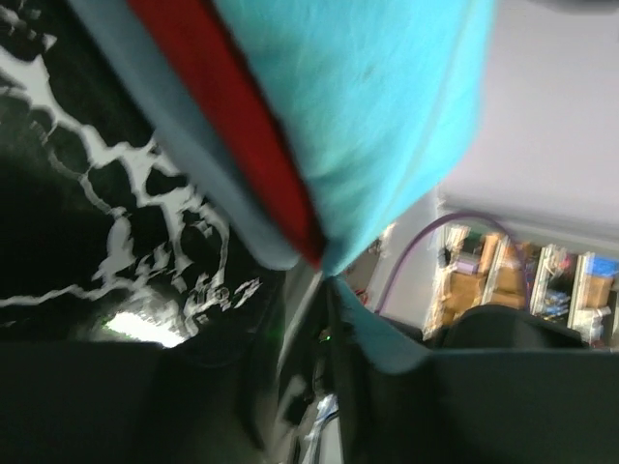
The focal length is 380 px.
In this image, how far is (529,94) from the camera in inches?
14.92

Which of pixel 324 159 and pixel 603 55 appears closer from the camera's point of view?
pixel 324 159

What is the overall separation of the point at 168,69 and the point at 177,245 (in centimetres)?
6.3

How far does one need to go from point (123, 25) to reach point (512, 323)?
0.755ft

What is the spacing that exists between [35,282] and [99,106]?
49 millimetres

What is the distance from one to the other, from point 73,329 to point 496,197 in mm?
546

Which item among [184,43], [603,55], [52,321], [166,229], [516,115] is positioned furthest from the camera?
[516,115]

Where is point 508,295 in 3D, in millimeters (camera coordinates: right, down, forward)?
(1890, 573, 3588)

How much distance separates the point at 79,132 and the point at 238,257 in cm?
8.5

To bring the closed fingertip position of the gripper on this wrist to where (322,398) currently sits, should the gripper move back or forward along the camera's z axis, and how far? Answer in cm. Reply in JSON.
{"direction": "forward", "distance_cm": 10.6}

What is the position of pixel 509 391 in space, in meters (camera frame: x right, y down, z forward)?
(0.019, 0.015, 0.035)

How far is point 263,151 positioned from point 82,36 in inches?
2.04

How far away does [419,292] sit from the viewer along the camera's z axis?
587mm

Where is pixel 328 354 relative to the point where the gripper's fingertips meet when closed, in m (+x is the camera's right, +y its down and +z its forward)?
(0.013, 0.058, 0.095)

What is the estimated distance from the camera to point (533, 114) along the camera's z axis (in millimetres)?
397

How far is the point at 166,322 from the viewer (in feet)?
0.455

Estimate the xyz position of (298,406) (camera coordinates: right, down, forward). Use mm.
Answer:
(-8, 108, 237)

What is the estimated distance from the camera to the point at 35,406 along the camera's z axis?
0.102ft

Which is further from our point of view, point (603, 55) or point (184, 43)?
point (603, 55)

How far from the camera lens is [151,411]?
0.167 feet

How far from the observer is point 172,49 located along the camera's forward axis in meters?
0.082

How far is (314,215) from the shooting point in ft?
0.415

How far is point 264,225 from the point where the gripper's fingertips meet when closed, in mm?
29

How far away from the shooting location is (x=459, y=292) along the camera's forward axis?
367.7cm

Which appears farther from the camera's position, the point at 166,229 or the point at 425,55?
the point at 166,229

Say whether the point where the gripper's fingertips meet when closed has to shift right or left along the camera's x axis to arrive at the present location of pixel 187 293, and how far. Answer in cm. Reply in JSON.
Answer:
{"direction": "left", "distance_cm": 4.6}

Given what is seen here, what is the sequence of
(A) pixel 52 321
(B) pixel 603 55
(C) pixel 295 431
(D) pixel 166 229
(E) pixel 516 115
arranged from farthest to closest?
1. (E) pixel 516 115
2. (B) pixel 603 55
3. (C) pixel 295 431
4. (D) pixel 166 229
5. (A) pixel 52 321
